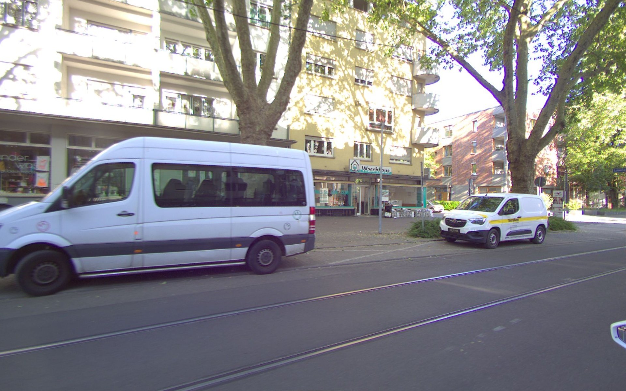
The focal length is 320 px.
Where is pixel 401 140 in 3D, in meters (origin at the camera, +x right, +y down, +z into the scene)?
(7.06, -4.54, 26.26)

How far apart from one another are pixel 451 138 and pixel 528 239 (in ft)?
133

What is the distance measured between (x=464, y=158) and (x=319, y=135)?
32973mm

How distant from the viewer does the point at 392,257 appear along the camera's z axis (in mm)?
8391

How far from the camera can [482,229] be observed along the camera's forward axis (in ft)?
33.9

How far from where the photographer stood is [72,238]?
17.0 ft

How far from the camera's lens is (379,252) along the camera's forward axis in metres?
8.88

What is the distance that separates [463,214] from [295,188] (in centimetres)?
650

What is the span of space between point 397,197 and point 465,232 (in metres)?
16.4

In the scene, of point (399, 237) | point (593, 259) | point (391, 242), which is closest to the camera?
point (593, 259)

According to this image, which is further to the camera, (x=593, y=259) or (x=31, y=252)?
(x=593, y=259)

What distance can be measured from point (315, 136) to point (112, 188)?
17936mm

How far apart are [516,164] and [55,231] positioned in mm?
17299

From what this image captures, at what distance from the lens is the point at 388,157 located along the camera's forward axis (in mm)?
30517

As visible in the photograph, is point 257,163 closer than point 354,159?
Yes

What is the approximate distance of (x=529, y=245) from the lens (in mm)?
10708

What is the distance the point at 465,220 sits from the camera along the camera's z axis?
10.5 meters

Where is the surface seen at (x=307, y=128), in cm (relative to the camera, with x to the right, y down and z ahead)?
(-57, -459, 2215)

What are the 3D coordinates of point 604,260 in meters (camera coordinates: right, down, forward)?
(7.18, 1.51, 7.98)

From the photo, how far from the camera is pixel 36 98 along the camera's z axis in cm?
1531

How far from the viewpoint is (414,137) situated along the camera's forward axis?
26.4 metres

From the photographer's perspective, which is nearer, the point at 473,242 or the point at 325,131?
the point at 473,242

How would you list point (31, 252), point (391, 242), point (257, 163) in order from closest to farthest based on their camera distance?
point (31, 252) < point (257, 163) < point (391, 242)
